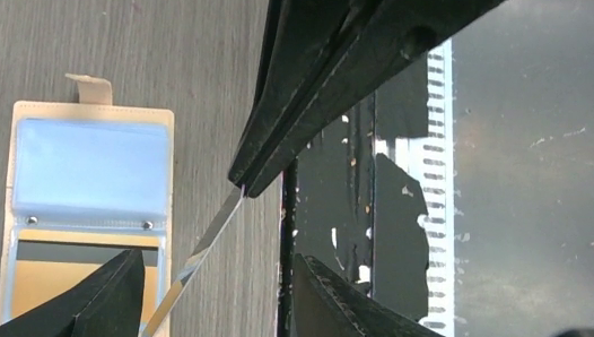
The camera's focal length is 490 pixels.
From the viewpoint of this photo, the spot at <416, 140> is 39 cm away.
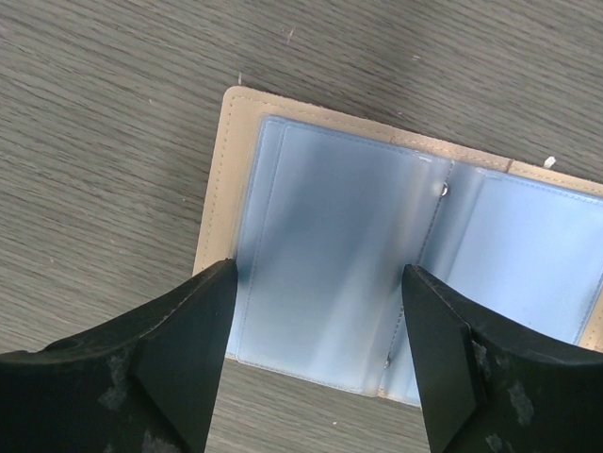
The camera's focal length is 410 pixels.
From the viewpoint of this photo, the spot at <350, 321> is 16 cm away.
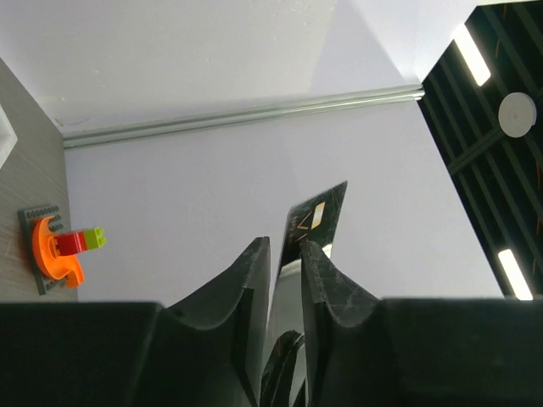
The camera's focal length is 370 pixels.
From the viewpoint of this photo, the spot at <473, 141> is 260 cm away.
